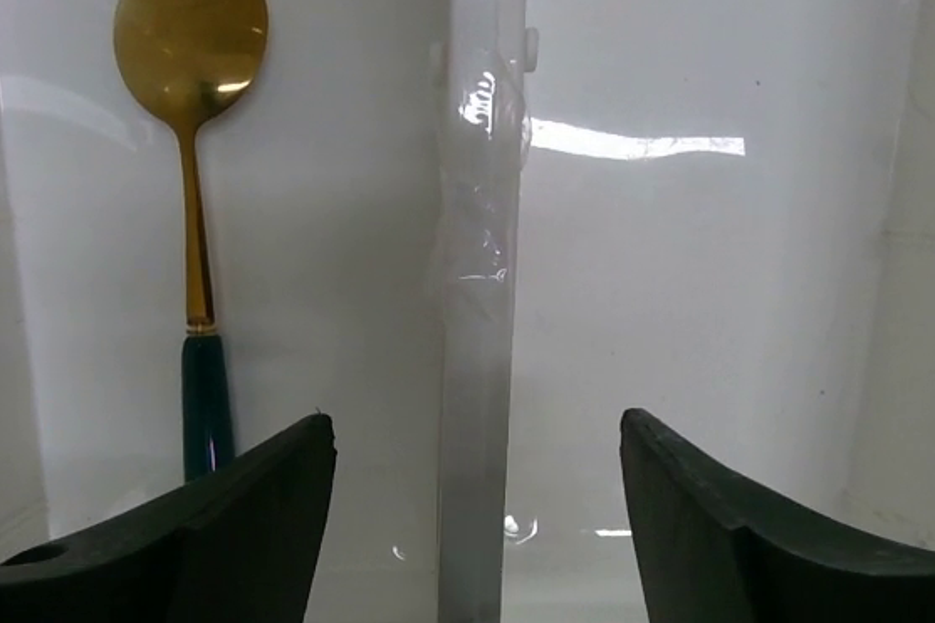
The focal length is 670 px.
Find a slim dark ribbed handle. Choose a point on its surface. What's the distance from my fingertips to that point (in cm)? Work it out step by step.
Where the fingertips would meet: pixel (476, 426), depth ≈ 14.9 cm
Slim dark ribbed handle: pixel (207, 412), depth ≈ 19.3 cm
Forward = object depth − fingertip depth = 19.3 − 14.9 = 4.4 cm
Right of the fingertips ≈ -8.1 cm
Down from the fingertips ≈ 0.2 cm
Straight-line distance = √(forward² + right² + down²) = √(4.4² + (-8.1)² + 0.2²) = 9.2 cm
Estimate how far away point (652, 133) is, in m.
0.195
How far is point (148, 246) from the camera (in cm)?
18.9
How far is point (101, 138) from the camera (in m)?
0.182
